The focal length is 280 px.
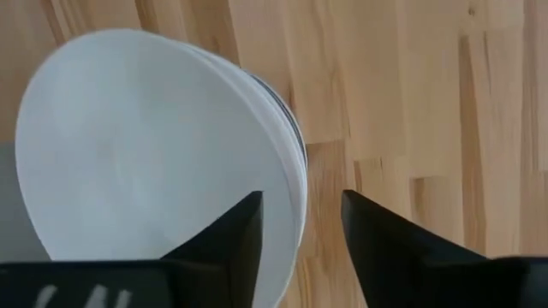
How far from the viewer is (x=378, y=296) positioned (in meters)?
0.076

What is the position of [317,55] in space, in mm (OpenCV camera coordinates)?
(32, -84, 233)

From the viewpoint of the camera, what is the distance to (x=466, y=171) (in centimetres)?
23.6

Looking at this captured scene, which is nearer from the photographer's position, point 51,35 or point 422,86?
point 422,86

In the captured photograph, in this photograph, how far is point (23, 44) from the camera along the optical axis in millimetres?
280

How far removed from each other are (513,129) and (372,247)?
22.1cm

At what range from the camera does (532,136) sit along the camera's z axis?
22.0 centimetres

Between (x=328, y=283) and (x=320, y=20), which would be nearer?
(x=320, y=20)

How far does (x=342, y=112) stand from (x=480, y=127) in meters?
0.112

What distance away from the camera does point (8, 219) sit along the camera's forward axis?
0.318 meters

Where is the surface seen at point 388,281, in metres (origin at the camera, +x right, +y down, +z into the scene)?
(0.028, 0.032, 0.070)

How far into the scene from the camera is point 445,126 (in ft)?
0.753

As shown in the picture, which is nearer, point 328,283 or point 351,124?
point 351,124

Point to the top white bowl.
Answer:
(154,146)

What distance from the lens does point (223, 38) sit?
0.244m

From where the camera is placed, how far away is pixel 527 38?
204 mm

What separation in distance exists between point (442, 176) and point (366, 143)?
7.2 cm

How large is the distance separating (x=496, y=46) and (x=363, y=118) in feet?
0.360
